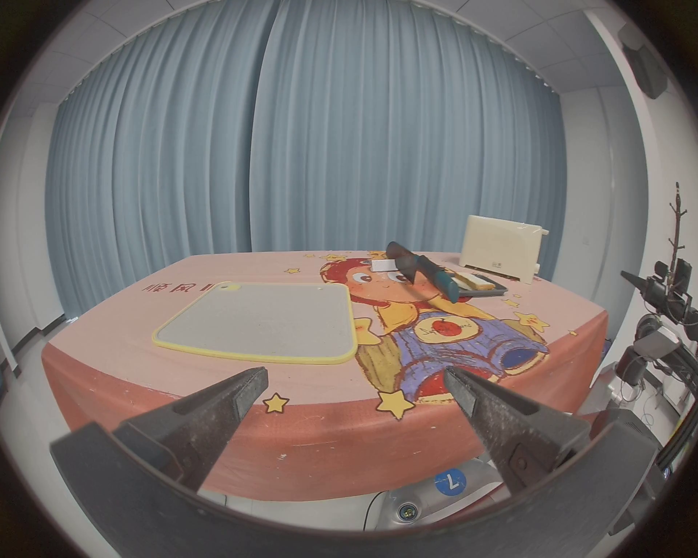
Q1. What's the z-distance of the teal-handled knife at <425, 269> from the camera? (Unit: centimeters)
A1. The camera is 30.4 centimeters from the teal-handled knife at <425, 269>.

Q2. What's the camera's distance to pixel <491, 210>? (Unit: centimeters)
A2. Somewhere near 124.6 centimeters.

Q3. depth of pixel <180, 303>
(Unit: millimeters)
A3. Approximately 251 millimeters.

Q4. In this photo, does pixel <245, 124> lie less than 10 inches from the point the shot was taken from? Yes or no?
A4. No

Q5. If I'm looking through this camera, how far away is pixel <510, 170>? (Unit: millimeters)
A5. Around 1142 millimeters.

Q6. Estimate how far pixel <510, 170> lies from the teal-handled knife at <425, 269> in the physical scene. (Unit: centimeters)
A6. They're about 173.4 centimeters apart.

